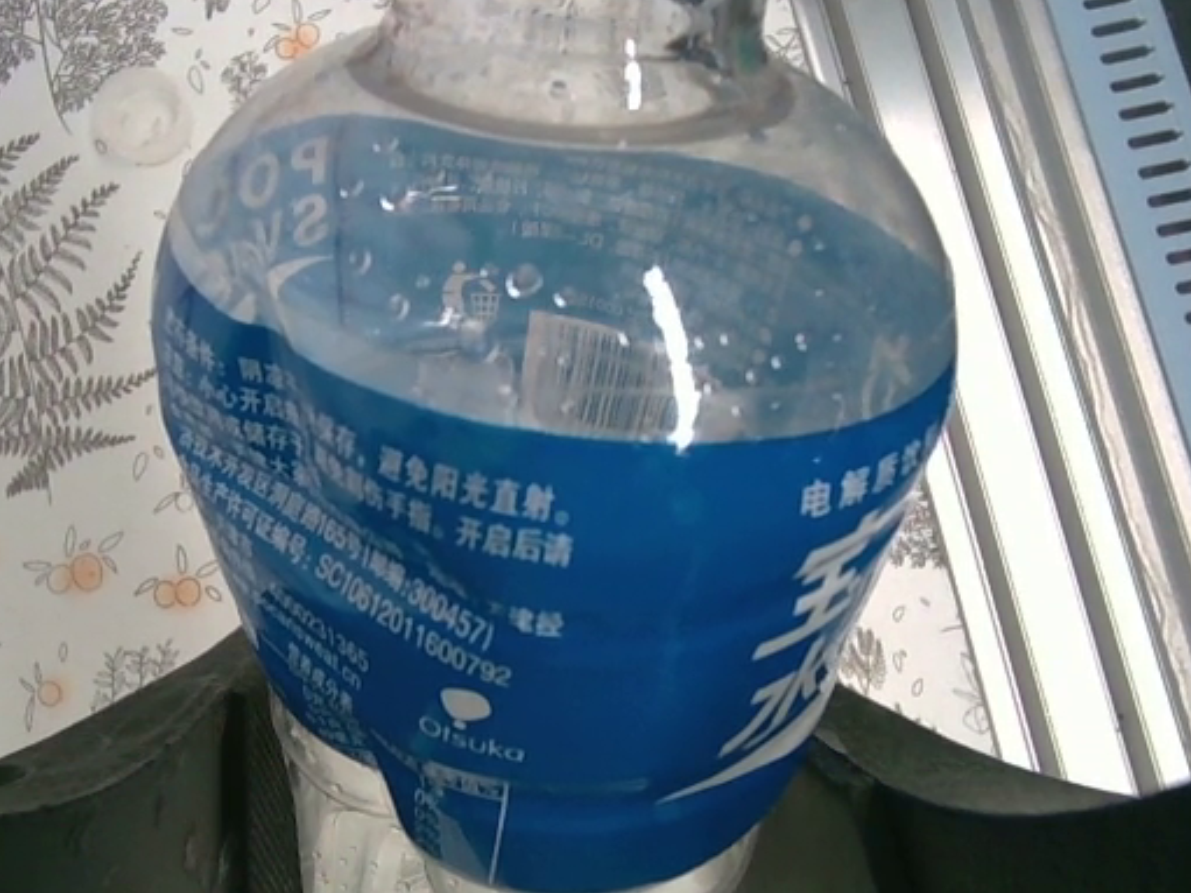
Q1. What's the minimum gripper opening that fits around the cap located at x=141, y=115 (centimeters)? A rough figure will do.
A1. The cap located at x=141, y=115: about 4 cm.

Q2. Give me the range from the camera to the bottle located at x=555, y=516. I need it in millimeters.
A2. Its depth is about 58 mm.

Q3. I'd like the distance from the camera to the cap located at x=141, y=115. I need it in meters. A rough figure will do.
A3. Around 0.34 m.

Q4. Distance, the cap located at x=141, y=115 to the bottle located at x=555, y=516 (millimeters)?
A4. About 345 mm, straight-line.

